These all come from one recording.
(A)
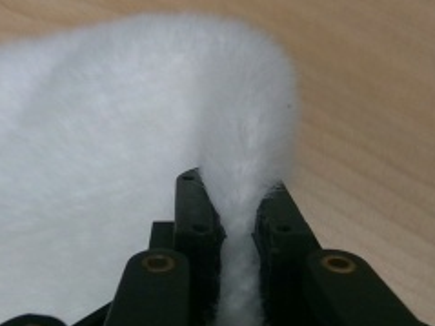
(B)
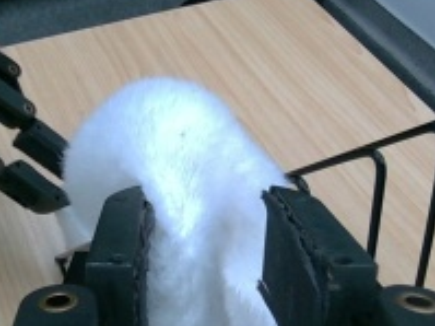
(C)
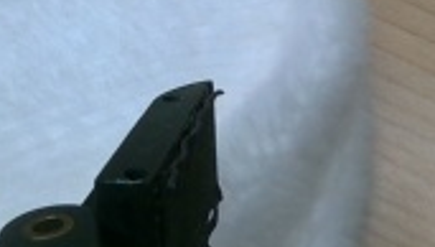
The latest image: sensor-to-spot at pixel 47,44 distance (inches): 6.9
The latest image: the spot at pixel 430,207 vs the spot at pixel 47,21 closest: spot at pixel 430,207
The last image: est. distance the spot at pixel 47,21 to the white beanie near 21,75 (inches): 0.7
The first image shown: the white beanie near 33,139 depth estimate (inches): 5.8
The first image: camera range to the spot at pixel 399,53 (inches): 6.5
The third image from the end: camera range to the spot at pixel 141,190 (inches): 5.3
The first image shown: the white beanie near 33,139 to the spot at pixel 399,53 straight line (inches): 5.8
